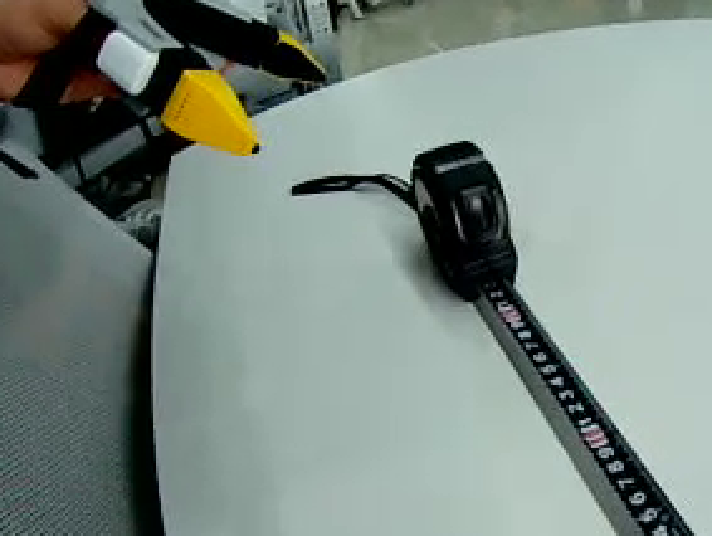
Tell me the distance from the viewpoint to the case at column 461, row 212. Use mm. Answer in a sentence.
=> Measured from the camera, the case at column 461, row 212 is 314 mm away.
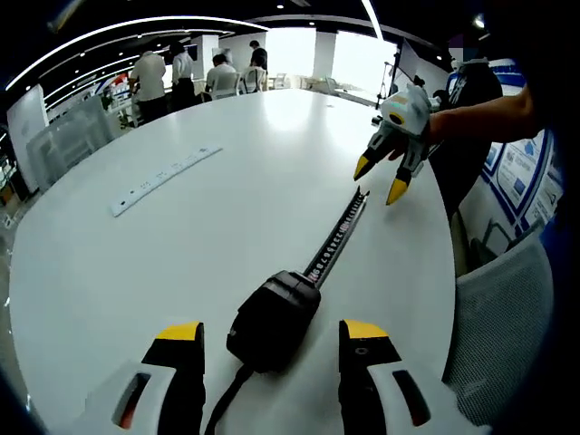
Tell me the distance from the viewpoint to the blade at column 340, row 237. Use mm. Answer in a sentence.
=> Measured from the camera, the blade at column 340, row 237 is 260 mm away.
